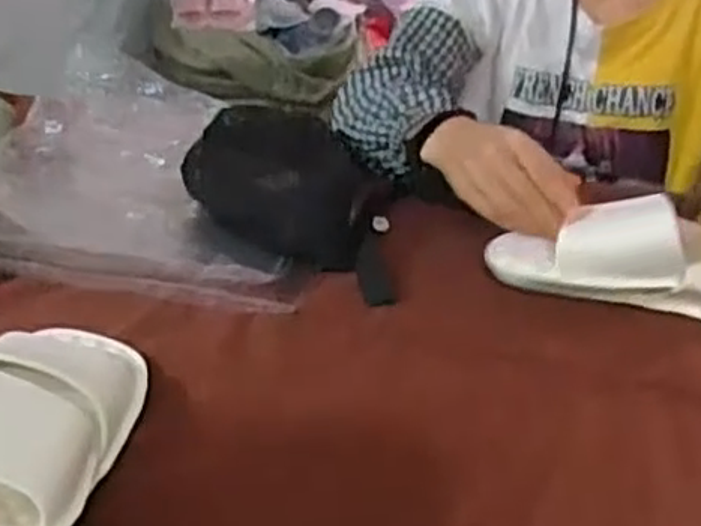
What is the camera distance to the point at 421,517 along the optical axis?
542 mm

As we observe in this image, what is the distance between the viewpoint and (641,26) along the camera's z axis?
107.7cm

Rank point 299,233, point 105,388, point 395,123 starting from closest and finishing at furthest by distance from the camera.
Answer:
point 105,388 → point 299,233 → point 395,123

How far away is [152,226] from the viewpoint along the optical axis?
819 millimetres

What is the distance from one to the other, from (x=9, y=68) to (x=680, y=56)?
5.288 ft

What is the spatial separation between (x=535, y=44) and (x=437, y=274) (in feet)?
1.400

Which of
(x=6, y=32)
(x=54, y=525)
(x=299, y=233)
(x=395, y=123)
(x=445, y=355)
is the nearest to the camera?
(x=54, y=525)

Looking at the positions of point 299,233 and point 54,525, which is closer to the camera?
point 54,525

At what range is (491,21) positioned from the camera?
3.624ft

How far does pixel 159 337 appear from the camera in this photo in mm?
674

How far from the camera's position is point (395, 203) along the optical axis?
92.4 cm

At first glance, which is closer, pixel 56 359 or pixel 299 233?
pixel 56 359

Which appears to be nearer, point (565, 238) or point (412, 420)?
point (412, 420)

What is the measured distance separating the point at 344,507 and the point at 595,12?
2.400 ft

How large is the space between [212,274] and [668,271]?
0.345 meters

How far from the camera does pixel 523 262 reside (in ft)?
2.467

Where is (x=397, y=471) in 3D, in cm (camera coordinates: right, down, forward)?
(2.8, 12.5, 57.8)

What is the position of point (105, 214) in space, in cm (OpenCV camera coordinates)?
(-21.0, -4.2, 82.7)

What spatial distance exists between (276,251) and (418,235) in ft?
0.465

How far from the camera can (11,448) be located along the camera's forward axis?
460mm

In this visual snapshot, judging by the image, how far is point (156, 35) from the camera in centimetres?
252.9

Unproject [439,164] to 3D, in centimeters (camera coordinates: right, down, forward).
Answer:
(7.6, -8.5, 84.0)

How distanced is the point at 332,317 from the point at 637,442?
0.235 m
